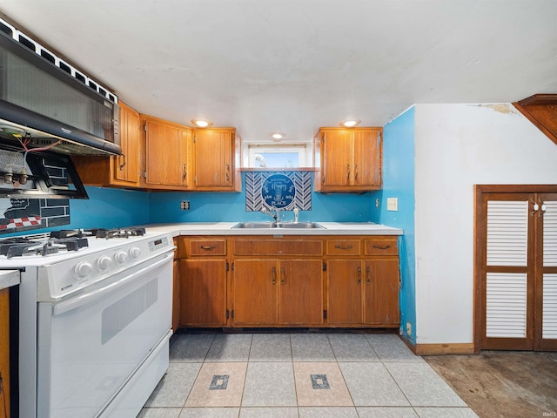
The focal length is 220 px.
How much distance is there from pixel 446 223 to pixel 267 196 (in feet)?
5.84

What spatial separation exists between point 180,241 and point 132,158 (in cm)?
82

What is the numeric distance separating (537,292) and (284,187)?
2375 millimetres

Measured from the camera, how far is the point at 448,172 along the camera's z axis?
1.78 meters

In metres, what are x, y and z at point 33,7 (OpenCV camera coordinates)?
(-1.03, -0.85, 0.93)

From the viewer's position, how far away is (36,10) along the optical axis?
3.10 feet

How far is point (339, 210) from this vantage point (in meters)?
2.70

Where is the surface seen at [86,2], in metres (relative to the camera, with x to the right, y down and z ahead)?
(-0.79, -0.85, 0.91)

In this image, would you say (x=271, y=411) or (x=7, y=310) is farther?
(x=271, y=411)

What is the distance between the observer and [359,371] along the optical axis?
1.55m

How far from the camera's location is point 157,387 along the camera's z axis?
1.42 metres

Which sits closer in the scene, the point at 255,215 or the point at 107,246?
the point at 107,246

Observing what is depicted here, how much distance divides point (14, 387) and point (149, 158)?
173 centimetres

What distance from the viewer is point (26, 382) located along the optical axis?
2.42 feet

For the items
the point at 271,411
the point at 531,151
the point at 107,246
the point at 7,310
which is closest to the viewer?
the point at 7,310

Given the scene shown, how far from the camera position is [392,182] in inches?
83.2

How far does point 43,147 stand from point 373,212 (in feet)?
9.21

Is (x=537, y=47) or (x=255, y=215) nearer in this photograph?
(x=537, y=47)

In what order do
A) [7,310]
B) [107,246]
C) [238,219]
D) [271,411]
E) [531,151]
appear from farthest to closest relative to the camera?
[238,219] > [531,151] > [271,411] > [107,246] > [7,310]

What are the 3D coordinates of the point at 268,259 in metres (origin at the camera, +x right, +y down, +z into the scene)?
(-0.09, 0.45, 2.01)

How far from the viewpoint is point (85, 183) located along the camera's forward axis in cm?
168

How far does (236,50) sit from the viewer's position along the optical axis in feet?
3.88

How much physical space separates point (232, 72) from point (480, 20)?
1.25 meters
